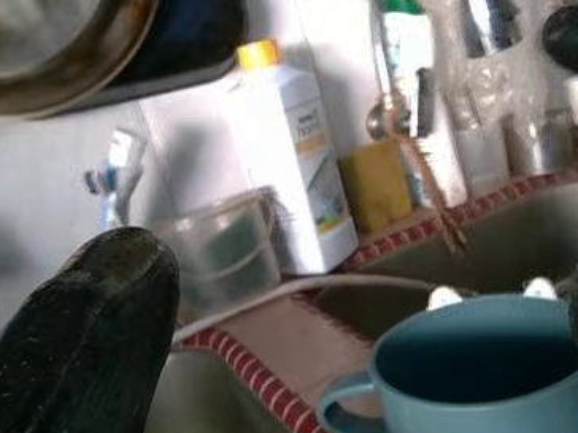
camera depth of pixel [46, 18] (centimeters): 51
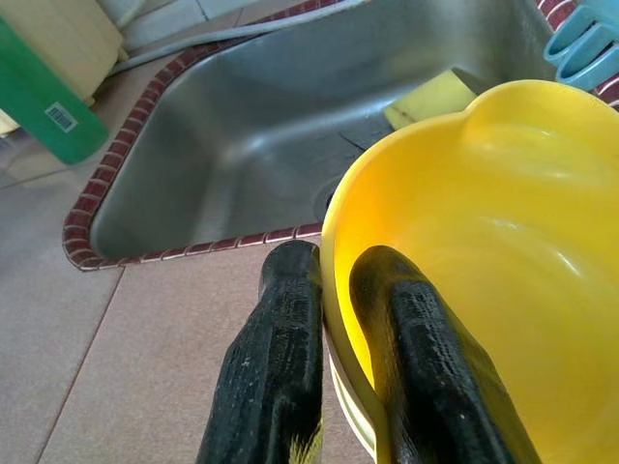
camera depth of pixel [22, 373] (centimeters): 25
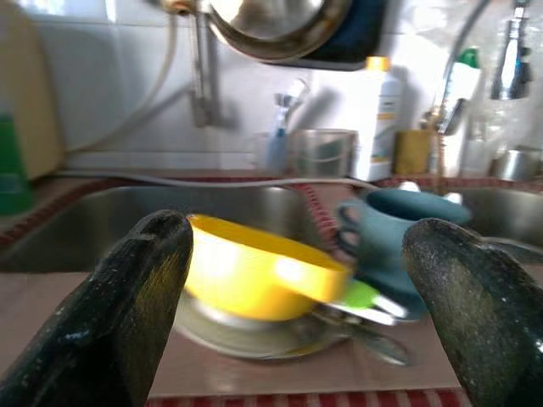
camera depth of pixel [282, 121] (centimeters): 63
